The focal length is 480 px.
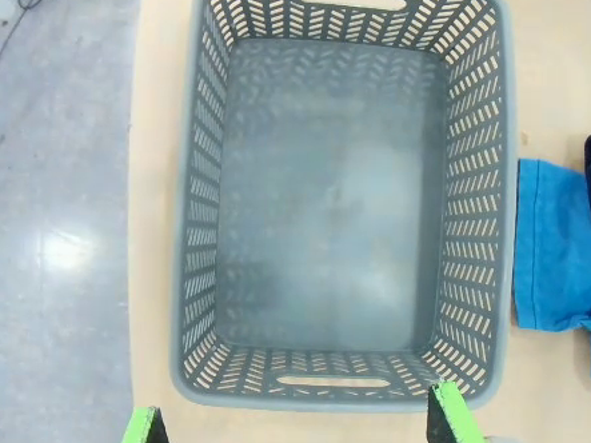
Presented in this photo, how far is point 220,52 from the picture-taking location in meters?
0.383

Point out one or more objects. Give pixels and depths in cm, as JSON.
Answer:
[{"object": "empty grey basket", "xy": [180, 204], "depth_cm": 30.0}, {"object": "blue garments", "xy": [560, 258], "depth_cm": 42.2}]

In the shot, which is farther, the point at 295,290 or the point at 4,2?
the point at 4,2

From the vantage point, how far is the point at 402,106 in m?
0.426

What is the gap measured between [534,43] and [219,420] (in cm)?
49.0

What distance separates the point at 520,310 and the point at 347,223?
0.187 metres

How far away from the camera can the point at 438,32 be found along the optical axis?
15.20 inches

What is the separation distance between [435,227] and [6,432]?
152.3 cm

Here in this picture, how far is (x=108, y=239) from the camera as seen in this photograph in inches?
50.74

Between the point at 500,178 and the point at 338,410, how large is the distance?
0.190 metres

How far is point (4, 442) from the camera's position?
1.265 metres

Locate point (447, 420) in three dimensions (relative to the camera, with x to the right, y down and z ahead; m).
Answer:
(0.039, 0.051, 0.113)

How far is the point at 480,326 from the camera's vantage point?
1.061 ft

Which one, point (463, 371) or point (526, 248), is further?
point (526, 248)

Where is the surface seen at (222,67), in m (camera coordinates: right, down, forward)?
(-0.062, -0.131, 0.394)

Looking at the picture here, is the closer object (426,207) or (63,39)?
(426,207)

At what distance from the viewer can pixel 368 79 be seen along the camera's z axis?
425 millimetres

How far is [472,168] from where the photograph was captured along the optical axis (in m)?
0.361
